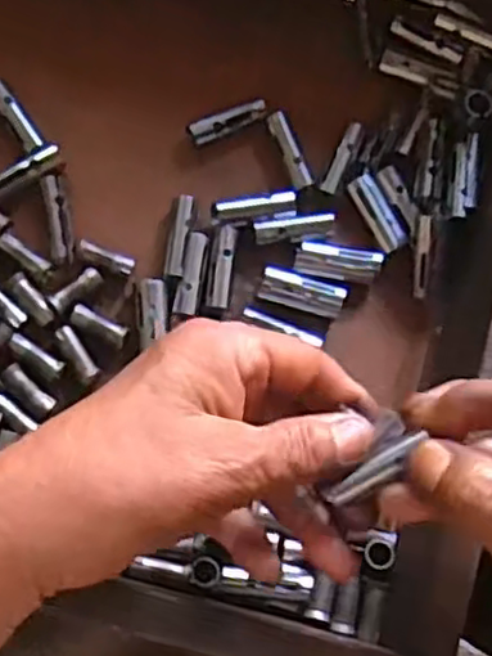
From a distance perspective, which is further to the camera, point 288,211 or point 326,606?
point 288,211

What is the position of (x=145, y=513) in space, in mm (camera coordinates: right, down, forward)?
(-28, 52, 234)

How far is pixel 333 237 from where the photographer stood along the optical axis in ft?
1.274

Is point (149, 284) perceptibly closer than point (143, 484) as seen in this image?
No

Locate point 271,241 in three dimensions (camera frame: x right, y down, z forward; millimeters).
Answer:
(11, -38, 379)

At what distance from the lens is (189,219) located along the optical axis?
378 mm

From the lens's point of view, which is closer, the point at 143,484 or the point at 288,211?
the point at 143,484

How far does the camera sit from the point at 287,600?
34.3 cm

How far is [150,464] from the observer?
237mm

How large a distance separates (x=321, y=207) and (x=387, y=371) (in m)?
0.079

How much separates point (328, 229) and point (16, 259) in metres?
0.138

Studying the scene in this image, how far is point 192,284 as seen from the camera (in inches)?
14.54

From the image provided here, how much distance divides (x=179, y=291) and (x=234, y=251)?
0.031 metres

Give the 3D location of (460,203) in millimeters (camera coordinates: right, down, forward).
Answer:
(95, -55, 384)

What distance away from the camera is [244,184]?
391mm

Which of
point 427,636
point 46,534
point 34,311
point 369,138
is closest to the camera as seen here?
point 46,534

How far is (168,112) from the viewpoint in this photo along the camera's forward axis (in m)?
0.390

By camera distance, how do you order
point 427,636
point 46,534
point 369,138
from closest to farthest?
1. point 46,534
2. point 427,636
3. point 369,138

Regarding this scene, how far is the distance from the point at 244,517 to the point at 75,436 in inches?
3.14

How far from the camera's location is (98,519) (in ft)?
0.756

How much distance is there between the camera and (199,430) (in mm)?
246

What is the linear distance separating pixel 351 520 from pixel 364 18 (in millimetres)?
242
